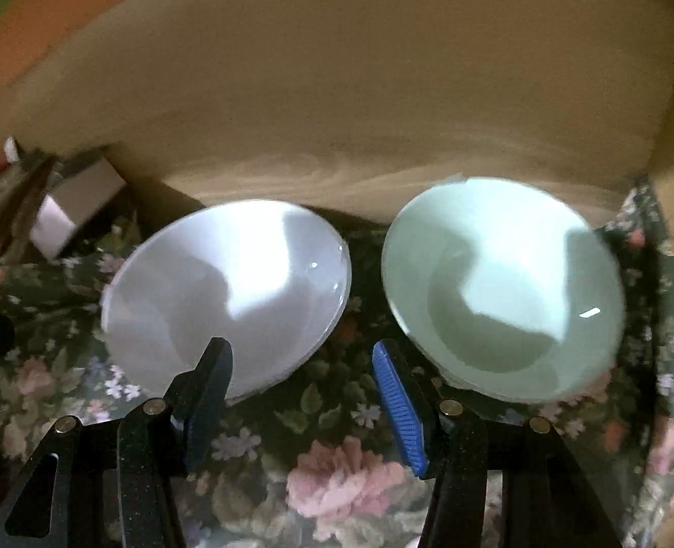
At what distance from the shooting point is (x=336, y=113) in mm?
170

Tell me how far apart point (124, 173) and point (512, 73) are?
0.950 feet

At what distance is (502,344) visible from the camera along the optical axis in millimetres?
171

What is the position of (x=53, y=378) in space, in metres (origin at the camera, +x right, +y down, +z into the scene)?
(-0.232, 0.090, 0.173)

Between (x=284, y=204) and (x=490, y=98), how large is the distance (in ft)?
0.48

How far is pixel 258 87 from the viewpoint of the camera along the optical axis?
15.7 cm

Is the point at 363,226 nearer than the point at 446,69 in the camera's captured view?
No

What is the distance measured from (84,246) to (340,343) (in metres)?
0.20

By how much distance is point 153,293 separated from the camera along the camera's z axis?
0.600 ft

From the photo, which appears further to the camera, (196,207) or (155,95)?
(196,207)

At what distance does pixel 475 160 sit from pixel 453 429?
0.564ft

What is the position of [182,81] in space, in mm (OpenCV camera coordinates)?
(-91, -119, 150)

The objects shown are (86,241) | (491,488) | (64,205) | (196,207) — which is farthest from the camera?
(196,207)

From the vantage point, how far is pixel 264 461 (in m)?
0.14

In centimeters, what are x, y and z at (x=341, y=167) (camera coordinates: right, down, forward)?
(0.4, -7.1, 20.3)

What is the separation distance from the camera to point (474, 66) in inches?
5.22

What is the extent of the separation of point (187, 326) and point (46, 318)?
0.573ft

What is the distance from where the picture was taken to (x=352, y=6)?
0.11 metres

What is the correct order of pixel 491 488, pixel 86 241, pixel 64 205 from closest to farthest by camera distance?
1. pixel 491 488
2. pixel 64 205
3. pixel 86 241

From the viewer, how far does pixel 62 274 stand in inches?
6.49

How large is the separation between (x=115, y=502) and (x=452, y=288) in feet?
0.86

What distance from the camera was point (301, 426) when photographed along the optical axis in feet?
0.51
